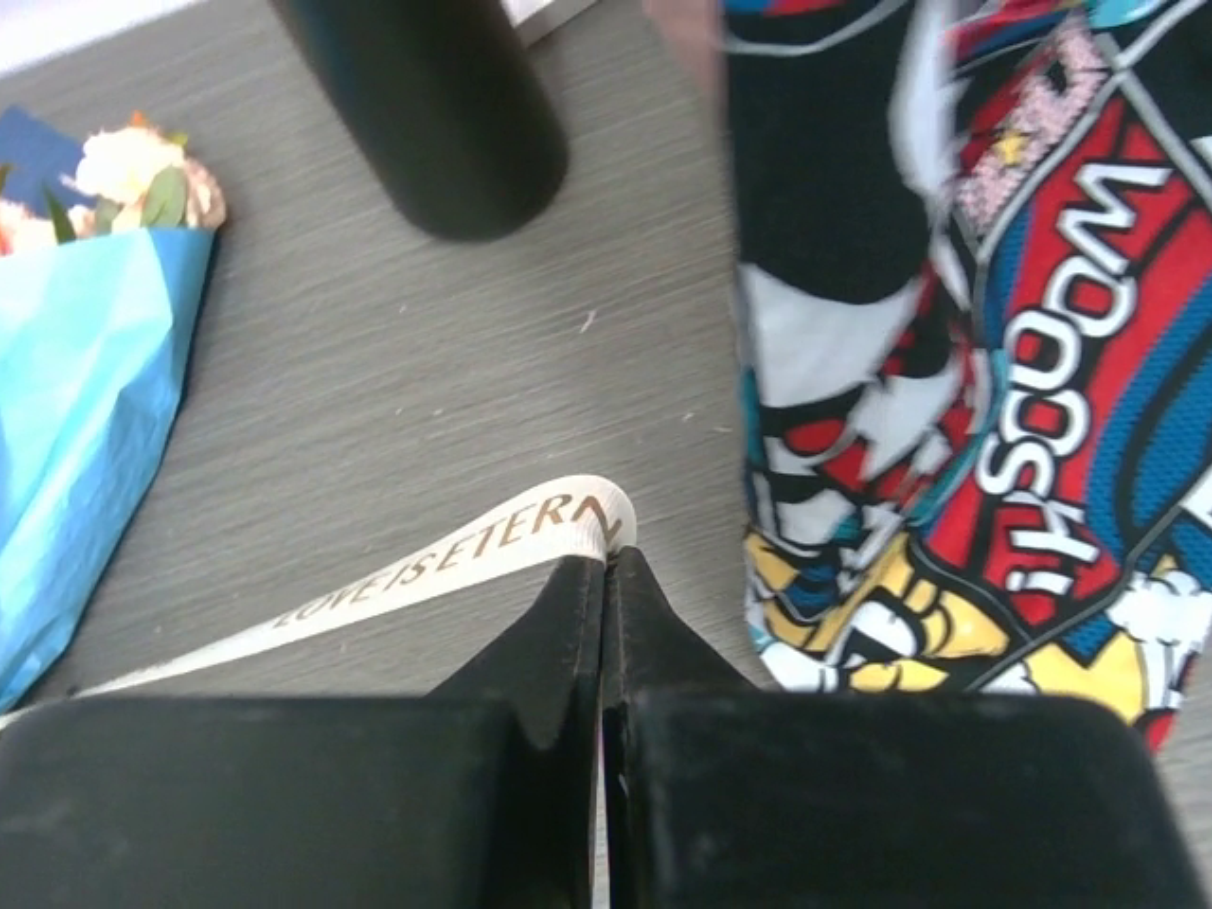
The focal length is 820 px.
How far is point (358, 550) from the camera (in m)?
0.403
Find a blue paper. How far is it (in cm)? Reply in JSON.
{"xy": [4, 377], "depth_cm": 39.9}
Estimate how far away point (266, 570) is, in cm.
40.9
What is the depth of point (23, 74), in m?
0.533
